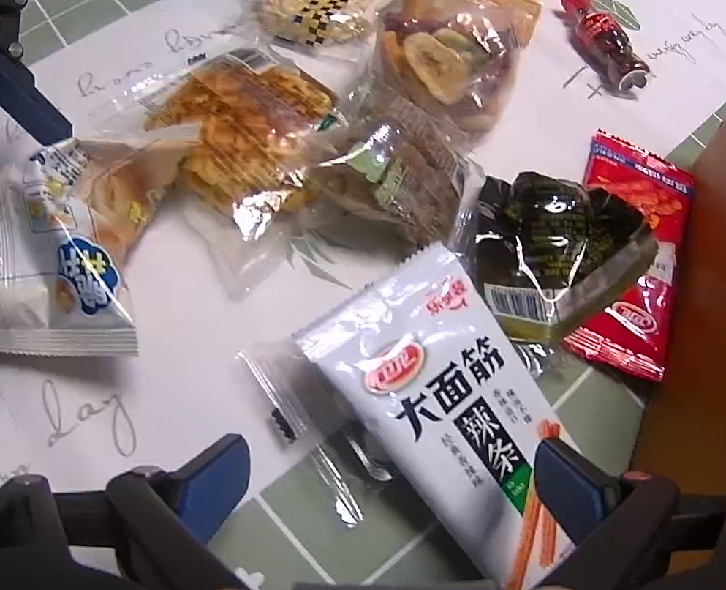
[request] distance from camera to the point at <665, 285>?
[reply] about 228 mm
[request] From where this photo was taken, how far away is the point at <273, 233>?
[reply] about 233 mm
[request] Give an estimate of the distance between the point at <273, 233> and the point at <23, 389>.
[reply] about 127 mm
[request] need distance the point at <3, 364> to the point at <665, 285>
[reply] about 298 mm
[request] distance the point at <520, 204> and the point at <283, 520>
[reply] about 155 mm
